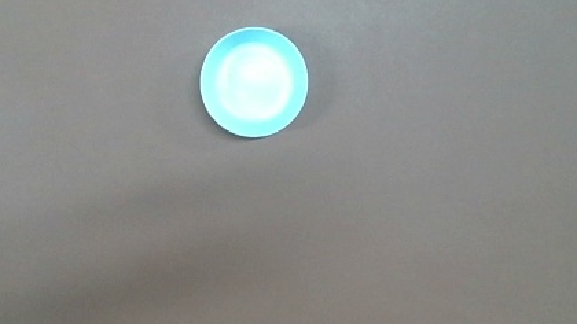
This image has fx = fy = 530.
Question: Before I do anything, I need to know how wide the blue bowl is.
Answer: 12.0 centimetres

